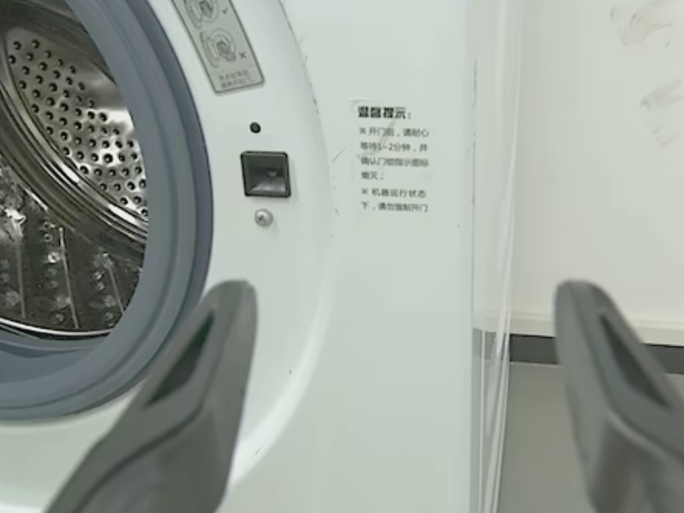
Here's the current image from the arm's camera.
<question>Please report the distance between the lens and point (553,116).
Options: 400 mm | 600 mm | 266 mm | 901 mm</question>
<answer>901 mm</answer>
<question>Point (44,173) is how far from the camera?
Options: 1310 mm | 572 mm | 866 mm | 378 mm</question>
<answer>866 mm</answer>
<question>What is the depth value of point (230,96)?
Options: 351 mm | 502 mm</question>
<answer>351 mm</answer>
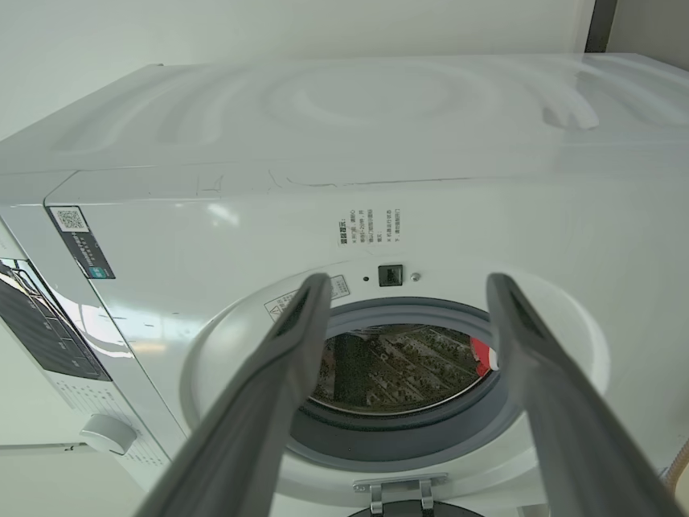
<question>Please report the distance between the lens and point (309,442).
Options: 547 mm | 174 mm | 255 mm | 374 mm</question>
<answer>547 mm</answer>
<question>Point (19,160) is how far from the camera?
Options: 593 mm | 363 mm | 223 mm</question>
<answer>363 mm</answer>
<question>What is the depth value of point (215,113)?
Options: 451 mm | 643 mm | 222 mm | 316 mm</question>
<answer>451 mm</answer>
